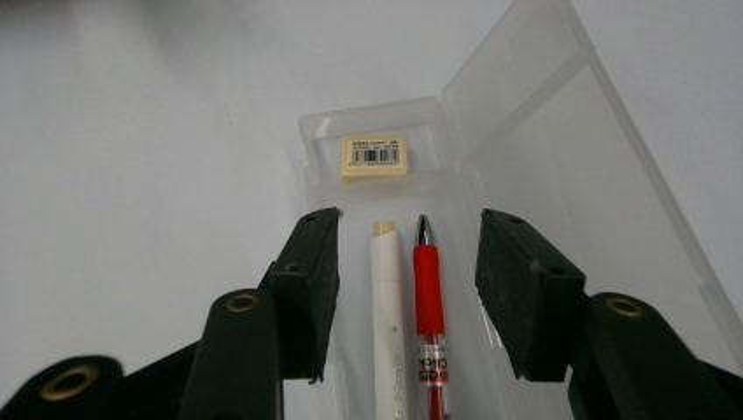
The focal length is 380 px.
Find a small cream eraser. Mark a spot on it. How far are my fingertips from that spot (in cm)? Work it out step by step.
Where the fingertips would meet: at (400, 239), depth ≈ 11.2 cm
Small cream eraser: at (375, 153), depth ≈ 18.7 cm
Forward = object depth − fingertip depth = 18.7 − 11.2 = 7.5 cm
Right of the fingertips ≈ -0.6 cm
Down from the fingertips ≈ -3.7 cm
Distance = √(forward² + right² + down²) = √(7.5² + (-0.6)² + (-3.7)²) = 8.4 cm
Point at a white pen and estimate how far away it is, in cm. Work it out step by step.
Position in the image: (391, 368)
Opposite edges: (374, 320), (402, 319)
Size in the image = √((402 − 374)² + (320 − 319)²) = 28 px
Real size ≈ 1.2 cm
Distance from the camera = focal length × real size / size in the image = 380 × 1.2 / 28 = 16.3 cm
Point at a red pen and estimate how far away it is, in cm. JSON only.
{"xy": [430, 308], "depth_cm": 16.1}
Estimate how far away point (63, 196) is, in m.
0.20
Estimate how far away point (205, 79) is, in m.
0.23
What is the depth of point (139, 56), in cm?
23.5
